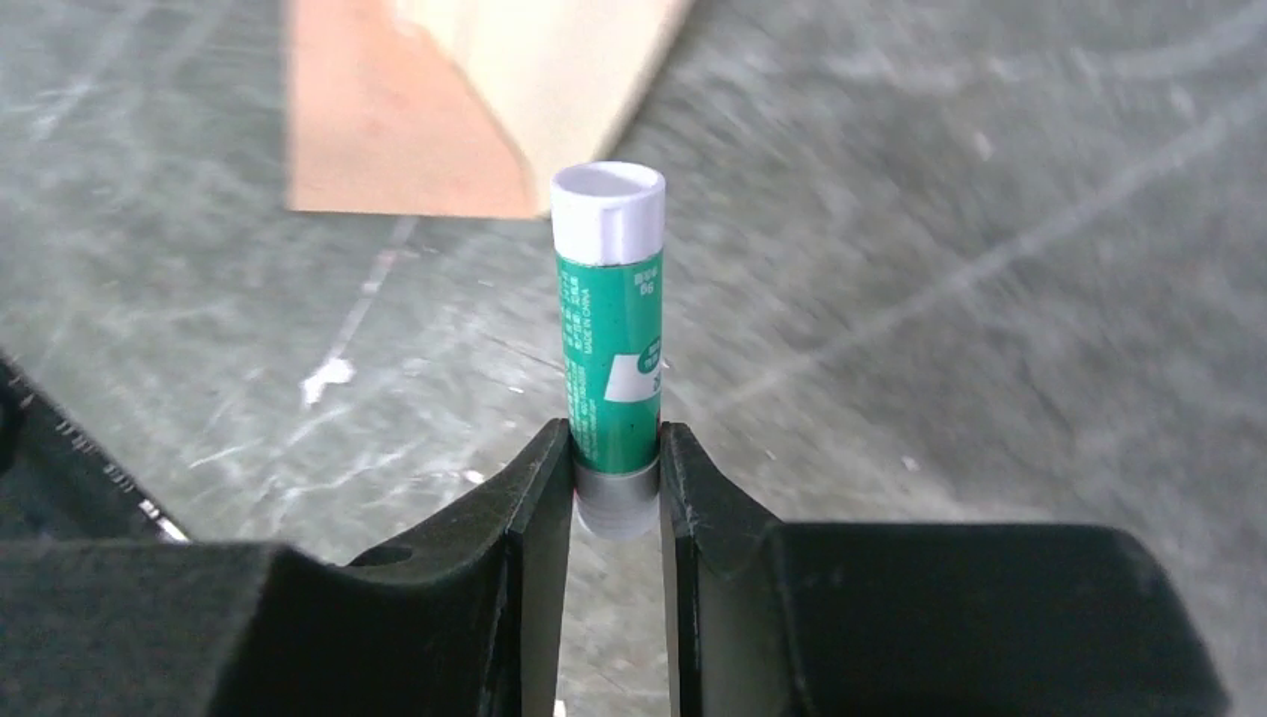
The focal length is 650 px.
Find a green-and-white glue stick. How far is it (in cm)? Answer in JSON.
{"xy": [604, 193], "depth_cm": 10.4}
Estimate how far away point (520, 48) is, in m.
0.243
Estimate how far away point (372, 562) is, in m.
0.072
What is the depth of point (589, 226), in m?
0.106
